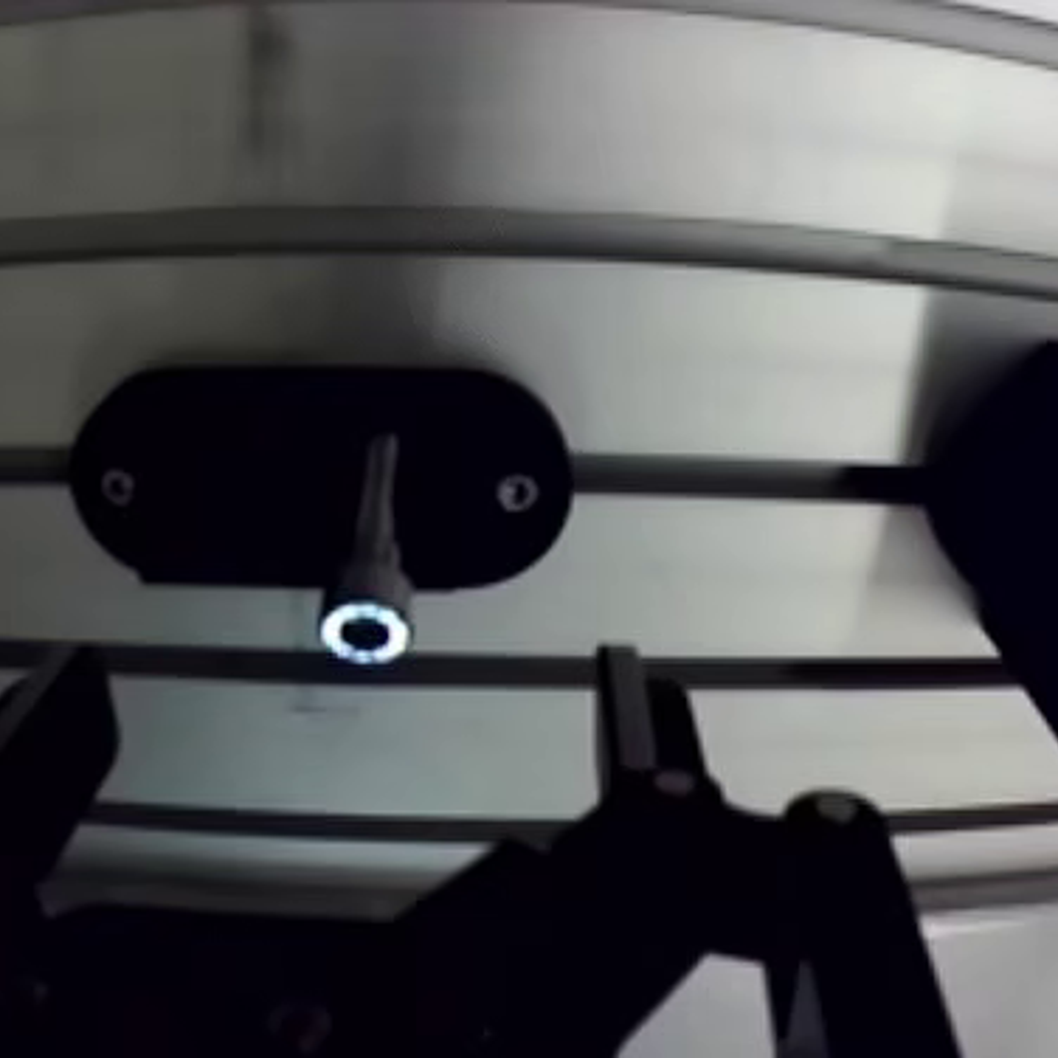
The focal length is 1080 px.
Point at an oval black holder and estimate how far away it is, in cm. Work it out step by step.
Pixel: (226, 448)
Opposite edges: (317, 587), (321, 367)
Span in the image = sqrt((321 - 317)^2 + (587 - 367)^2) = 220 px
True span: about 4.5 cm
Distance from the camera = focal length * true span / span in the image = 1080 * 4.5 / 220 = 22.1 cm
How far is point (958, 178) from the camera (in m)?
0.197
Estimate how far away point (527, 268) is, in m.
0.204
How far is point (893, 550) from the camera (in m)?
0.237
